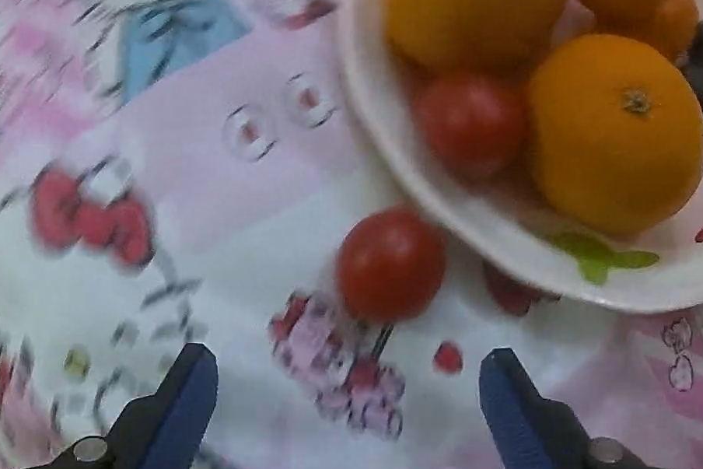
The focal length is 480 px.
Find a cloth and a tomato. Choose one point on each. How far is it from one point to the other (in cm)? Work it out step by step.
Cloth: at (82, 148), depth ≈ 14.6 cm
Tomato: at (393, 260), depth ≈ 12.8 cm
Offset in the image plane ≈ 11.0 cm
Depth offset = 14.6 - 12.8 = 1.8 cm
Distance = √(offset in the image plane² + depth offset²) = √(11.0² + 1.8²) = 11.1 cm
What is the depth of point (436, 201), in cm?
13.4
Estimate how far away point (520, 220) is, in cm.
14.2
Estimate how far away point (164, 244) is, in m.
0.142
